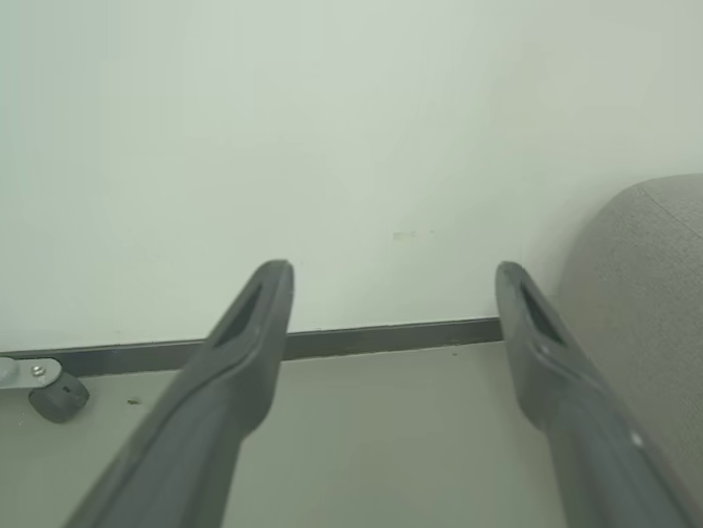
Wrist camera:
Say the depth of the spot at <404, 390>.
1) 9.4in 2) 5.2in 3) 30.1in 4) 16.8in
3) 30.1in
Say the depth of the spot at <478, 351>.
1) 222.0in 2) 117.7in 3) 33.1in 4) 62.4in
3) 33.1in
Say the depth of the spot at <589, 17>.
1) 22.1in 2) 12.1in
1) 22.1in
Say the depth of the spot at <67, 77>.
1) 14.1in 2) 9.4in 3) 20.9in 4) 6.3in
3) 20.9in
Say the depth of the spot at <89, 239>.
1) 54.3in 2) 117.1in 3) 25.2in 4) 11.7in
3) 25.2in
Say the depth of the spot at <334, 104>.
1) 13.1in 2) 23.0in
2) 23.0in
